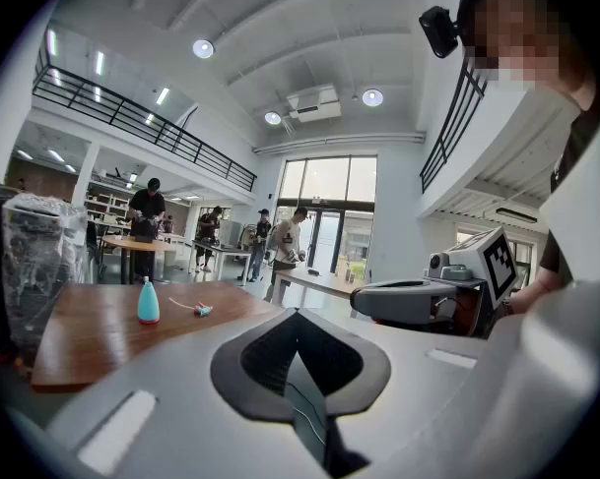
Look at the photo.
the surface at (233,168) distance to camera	484.3 centimetres
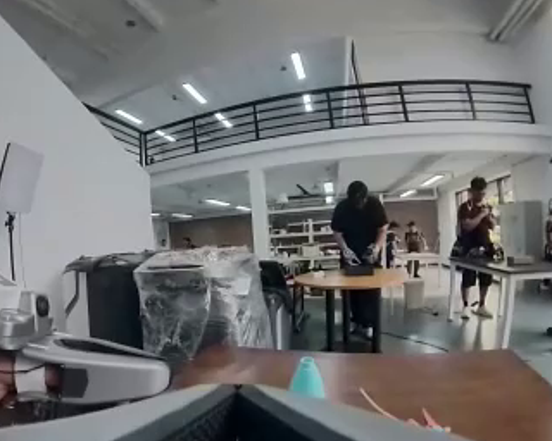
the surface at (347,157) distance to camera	424.2 centimetres
